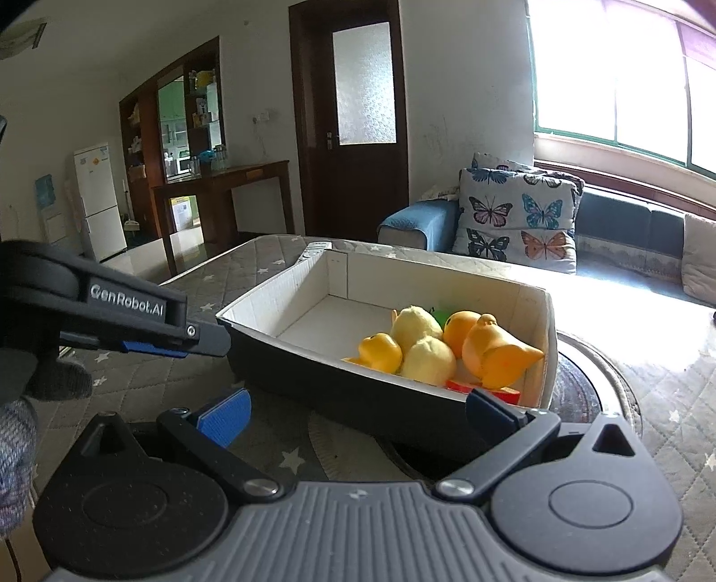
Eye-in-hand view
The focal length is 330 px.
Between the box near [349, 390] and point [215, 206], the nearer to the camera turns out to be the box near [349, 390].
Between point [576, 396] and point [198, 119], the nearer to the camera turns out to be point [576, 396].
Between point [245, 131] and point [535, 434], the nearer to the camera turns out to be point [535, 434].
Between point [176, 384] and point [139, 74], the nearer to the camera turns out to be point [176, 384].
